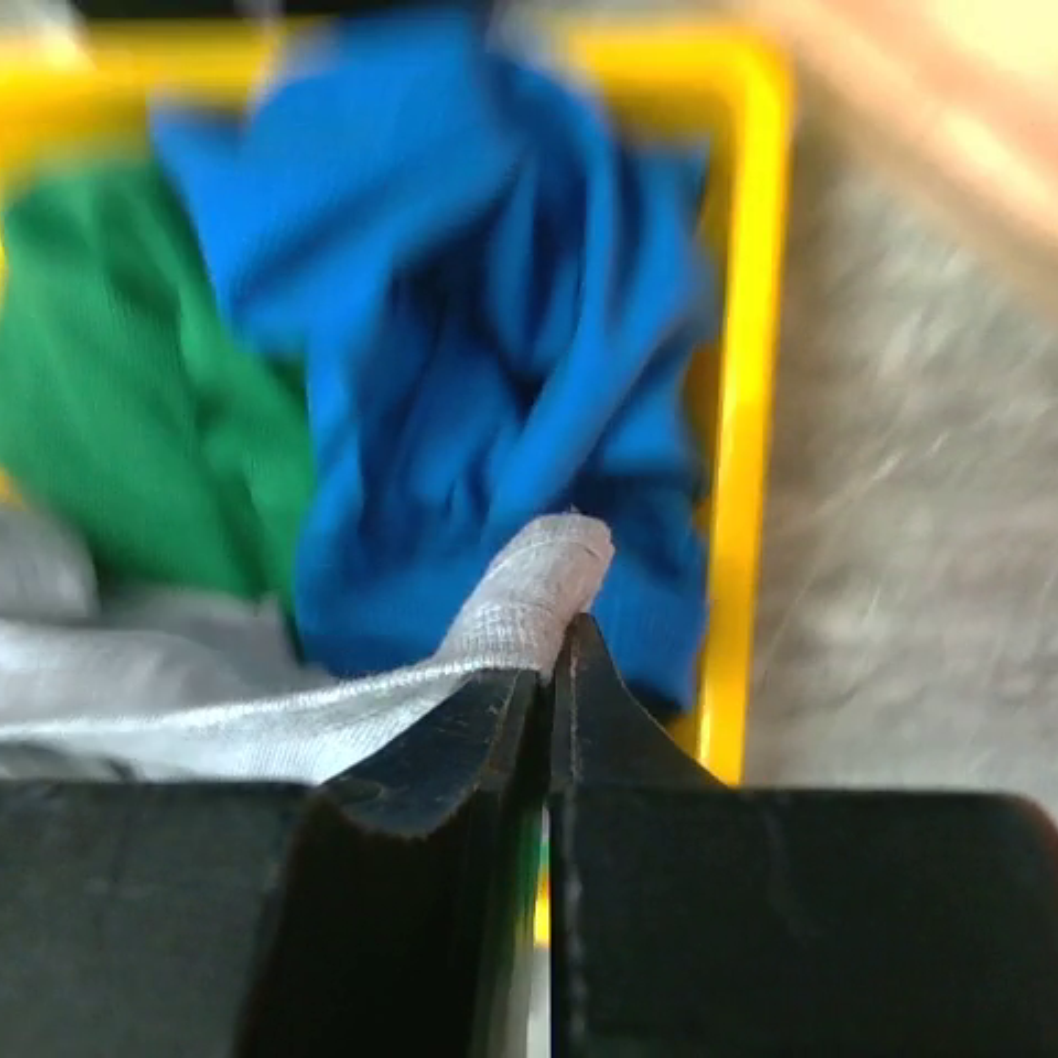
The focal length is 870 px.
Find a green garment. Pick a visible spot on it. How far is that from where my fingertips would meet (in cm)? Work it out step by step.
Where the fingertips would meet: at (554, 632), depth: about 14.9 cm
Green garment: at (111, 391), depth: about 24.0 cm
Ahead = object depth - fingertip depth = 24.0 - 14.9 = 9.1 cm
Right of the fingertips: about -12.7 cm
Down from the fingertips: about -5.6 cm
Total distance = sqrt(ahead^2 + right^2 + down^2) = sqrt(9.1^2 + (-12.7)^2 + (-5.6)^2) = 16.6 cm
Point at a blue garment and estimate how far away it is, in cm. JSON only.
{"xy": [428, 221], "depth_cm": 19.1}
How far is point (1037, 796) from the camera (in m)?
0.275
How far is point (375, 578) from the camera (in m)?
0.238
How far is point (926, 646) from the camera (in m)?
0.278
